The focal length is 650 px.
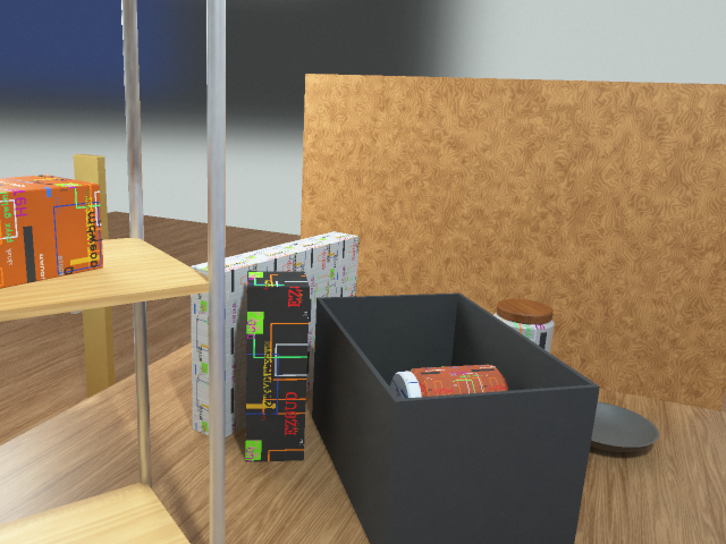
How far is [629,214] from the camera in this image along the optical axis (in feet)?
4.088

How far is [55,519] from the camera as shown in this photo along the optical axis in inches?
24.29

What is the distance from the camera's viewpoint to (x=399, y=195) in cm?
139.2

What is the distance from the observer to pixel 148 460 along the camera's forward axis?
67.9 centimetres

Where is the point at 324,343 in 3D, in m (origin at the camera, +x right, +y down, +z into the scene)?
(-0.047, 0.088, 0.790)

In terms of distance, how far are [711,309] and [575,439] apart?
76.4cm

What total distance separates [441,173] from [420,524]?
2.887ft

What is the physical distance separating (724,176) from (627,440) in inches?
22.85

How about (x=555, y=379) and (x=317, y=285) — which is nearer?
(x=555, y=379)

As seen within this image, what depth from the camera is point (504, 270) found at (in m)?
1.350

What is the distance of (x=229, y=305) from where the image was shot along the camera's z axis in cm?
76.5

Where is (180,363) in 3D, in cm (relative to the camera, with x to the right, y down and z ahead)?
(-29.1, 14.6, 101.8)

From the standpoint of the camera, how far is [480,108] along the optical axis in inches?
51.00

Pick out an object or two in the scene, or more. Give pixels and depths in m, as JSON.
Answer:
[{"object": "box", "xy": [276, 365], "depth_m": 0.728}, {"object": "bowl", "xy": [622, 430], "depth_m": 0.887}]

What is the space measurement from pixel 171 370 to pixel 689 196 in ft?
3.138

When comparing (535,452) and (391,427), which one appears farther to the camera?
(535,452)

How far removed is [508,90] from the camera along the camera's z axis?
1270mm
